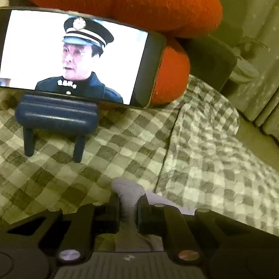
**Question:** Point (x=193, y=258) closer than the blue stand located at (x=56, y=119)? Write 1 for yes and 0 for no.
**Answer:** 1

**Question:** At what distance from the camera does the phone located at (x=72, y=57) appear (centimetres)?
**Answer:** 16.1 centimetres.

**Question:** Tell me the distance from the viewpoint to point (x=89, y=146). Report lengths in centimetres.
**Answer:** 21.5 centimetres.

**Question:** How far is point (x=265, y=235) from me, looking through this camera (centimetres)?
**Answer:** 6.3 centimetres.

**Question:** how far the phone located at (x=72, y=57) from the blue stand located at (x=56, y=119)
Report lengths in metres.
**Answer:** 0.057 metres.

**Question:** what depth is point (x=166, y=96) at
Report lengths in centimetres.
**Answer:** 30.5 centimetres.

